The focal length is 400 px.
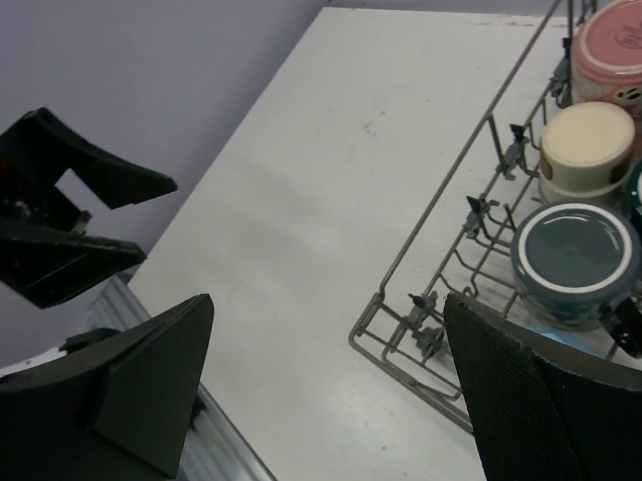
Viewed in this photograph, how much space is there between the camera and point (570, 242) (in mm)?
283

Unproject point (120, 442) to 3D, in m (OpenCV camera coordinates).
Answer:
(-0.044, 0.044, 0.086)

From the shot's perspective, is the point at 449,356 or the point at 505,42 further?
the point at 505,42

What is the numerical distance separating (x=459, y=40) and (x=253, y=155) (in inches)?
15.45

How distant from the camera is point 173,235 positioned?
2.523ft

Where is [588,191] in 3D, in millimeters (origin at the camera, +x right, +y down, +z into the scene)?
(229, -42, 332)

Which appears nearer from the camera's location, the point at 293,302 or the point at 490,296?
the point at 490,296

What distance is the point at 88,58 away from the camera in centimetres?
63.4

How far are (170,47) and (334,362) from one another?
604mm

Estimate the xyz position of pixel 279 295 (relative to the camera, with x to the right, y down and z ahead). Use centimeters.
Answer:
(-6.0, 8.0, 57.6)

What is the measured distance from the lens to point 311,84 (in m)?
0.74

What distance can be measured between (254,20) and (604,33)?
25.49 inches

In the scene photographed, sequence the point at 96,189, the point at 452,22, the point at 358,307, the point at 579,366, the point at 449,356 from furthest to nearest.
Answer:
the point at 452,22, the point at 358,307, the point at 449,356, the point at 96,189, the point at 579,366

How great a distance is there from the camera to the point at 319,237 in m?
0.58

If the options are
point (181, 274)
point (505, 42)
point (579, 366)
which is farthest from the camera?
point (181, 274)

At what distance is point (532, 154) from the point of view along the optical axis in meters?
0.47

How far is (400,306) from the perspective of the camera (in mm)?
474

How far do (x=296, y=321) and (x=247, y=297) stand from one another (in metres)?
0.10

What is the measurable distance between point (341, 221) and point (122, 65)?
45.7cm

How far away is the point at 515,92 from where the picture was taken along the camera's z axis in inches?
20.11

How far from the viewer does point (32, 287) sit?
0.28 m

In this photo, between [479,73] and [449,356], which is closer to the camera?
[449,356]
